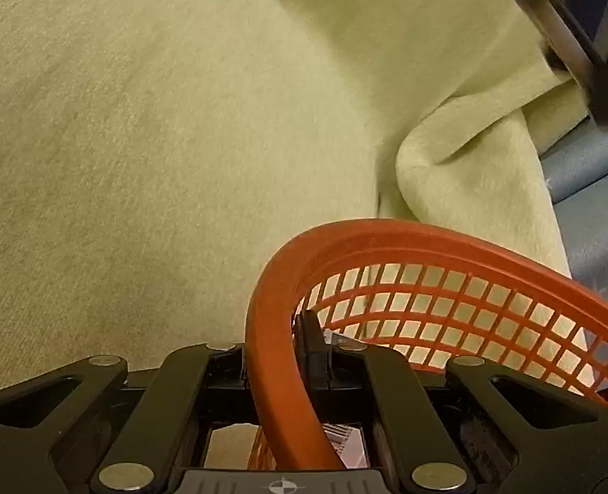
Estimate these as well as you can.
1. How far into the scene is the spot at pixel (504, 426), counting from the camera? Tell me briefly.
Looks like 0.069 m.
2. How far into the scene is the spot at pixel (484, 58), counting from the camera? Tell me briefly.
Looks like 0.559 m.
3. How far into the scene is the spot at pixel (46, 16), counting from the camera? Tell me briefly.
Looks like 0.248 m.
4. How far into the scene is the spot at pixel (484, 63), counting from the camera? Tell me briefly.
Looks like 0.563 m.
